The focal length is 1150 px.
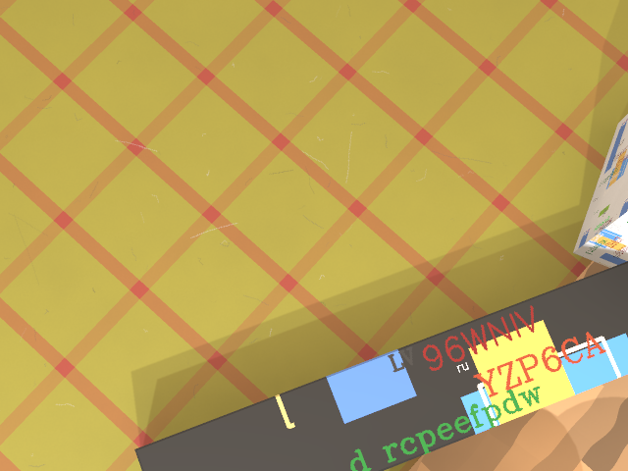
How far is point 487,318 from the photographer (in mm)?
479

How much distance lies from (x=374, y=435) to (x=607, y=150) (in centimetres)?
18.0

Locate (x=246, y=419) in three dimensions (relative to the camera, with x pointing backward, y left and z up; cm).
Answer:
(-46.2, 2.7, -7.4)

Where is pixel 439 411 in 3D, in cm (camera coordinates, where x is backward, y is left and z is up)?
(-46.8, -5.1, -7.2)

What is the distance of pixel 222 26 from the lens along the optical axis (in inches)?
21.22

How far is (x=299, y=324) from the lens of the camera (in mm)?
508

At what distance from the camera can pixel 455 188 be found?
0.528 meters

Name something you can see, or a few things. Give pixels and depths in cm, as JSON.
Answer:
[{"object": "box", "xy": [434, 387], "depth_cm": 47.0}]

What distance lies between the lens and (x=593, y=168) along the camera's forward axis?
53.5cm

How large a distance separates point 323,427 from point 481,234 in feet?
0.401

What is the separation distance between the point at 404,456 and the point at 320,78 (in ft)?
0.595

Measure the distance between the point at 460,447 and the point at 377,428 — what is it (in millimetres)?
54

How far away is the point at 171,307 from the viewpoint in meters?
0.506

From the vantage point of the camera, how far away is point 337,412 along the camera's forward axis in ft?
1.526

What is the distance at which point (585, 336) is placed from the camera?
1.574 feet

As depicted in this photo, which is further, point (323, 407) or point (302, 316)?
point (302, 316)

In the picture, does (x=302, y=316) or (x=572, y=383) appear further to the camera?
(x=302, y=316)
